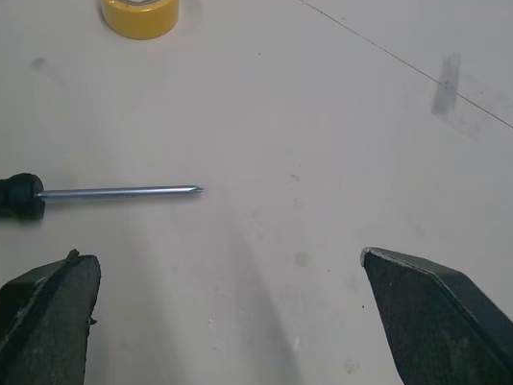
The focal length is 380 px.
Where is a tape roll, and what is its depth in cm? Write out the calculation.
Position in the image: (145, 19)
Opposite edges: (104, 14), (178, 14)
Size in the image = 178 - 104 = 74 px
Physical size ~ 3.8 cm
Depth = focal length * physical size / size in the image = 380 * 3.8 / 74 = 19.5 cm
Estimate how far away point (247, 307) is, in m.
0.139
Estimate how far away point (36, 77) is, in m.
0.171
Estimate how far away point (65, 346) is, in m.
0.076
